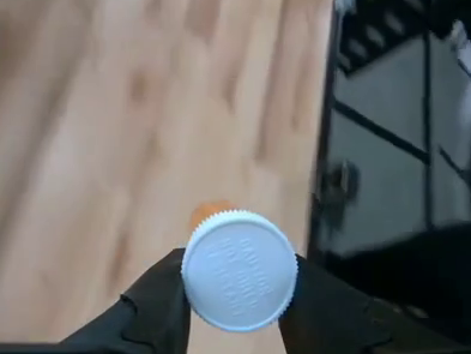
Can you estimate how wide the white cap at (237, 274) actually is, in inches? 1.0 in wide.
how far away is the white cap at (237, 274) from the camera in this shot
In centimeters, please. About 8.3 cm from the camera.
